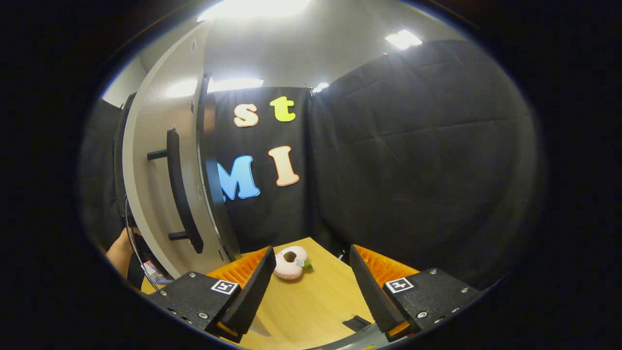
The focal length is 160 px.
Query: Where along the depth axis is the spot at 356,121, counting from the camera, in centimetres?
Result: Maybe 78.0 centimetres.
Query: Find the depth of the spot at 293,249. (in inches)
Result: Estimated at 25.6 inches.
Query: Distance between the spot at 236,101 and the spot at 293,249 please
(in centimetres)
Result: Close to 112.0 centimetres.
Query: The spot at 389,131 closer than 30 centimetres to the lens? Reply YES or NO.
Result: NO
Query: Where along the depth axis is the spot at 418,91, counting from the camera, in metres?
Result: Maybe 0.466 metres.
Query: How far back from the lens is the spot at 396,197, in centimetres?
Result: That's 63.6 centimetres.
